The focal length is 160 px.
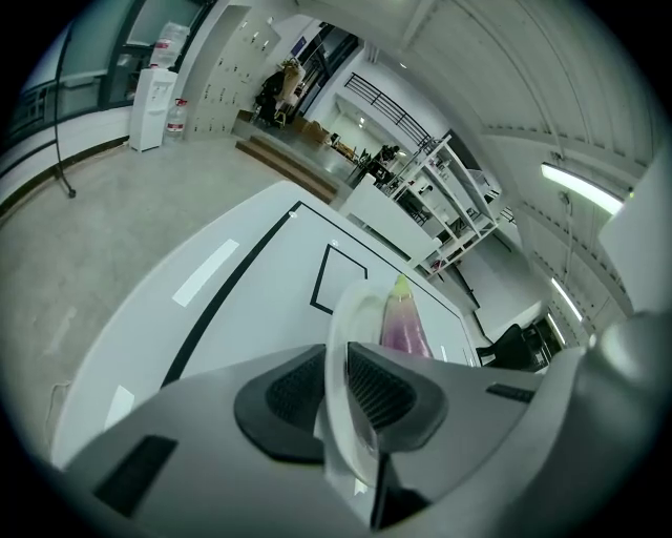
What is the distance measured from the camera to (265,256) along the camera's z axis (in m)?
0.148

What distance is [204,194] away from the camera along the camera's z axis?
0.936m

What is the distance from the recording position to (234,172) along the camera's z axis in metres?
1.294

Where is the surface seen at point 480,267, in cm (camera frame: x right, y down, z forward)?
(398.9, -4.1, 336.7)

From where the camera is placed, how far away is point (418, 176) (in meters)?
1.801

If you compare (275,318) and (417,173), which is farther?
(417,173)

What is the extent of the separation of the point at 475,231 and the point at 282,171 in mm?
2912

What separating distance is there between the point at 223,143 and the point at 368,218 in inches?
89.37

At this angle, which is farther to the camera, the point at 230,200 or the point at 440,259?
the point at 440,259

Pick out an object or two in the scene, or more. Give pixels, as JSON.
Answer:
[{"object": "eggplant", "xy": [401, 323]}]

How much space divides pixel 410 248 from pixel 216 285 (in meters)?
0.521

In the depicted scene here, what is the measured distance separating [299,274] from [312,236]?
0.234 ft

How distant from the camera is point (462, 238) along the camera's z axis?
2.159 meters

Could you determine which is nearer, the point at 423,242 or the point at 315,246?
the point at 315,246

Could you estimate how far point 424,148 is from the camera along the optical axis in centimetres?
177.3

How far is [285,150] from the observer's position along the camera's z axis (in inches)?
76.64

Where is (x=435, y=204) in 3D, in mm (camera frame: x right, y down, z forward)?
(1605, -1012, 2127)

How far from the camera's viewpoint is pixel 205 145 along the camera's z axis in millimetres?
1218
